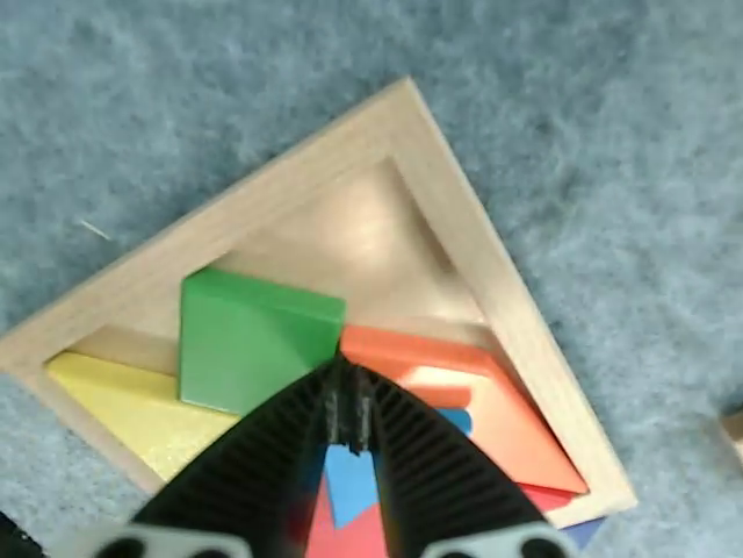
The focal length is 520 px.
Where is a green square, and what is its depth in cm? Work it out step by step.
Position in the image: (253, 334)
Edges: (181, 331), (321, 363)
Size in pixels = √((321 − 181)² + (363 − 331)²) = 144 px
Physical size ≈ 3.2 cm
Distance from the camera = focal length × physical size / size in pixels = 520 × 3.2 / 144 = 11.6 cm
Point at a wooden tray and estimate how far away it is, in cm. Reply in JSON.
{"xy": [367, 215], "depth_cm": 10.9}
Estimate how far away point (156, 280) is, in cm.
11.3
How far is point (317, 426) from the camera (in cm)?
10.4
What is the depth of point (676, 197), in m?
0.104
